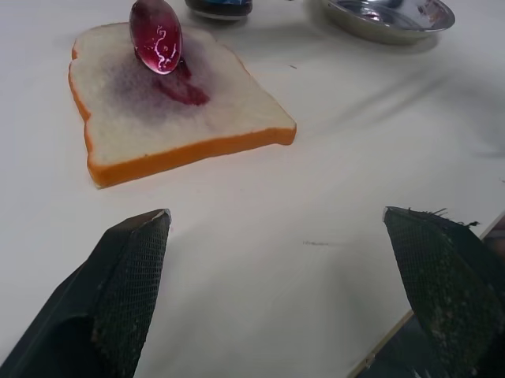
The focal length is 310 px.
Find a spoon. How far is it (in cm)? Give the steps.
Position in the image: (155, 27)
Edge pixels: (131, 37), (181, 37)
Size in the image = 181 − 131 = 50 px
True size ≈ 2.7 cm
Depth = focal length × true size / size in the image = 310 × 2.7 / 50 = 16.7 cm
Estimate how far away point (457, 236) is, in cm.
7.1
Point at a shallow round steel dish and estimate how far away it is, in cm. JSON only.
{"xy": [387, 15], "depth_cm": 33.6}
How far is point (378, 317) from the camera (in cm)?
12.4
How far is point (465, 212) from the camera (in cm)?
16.8
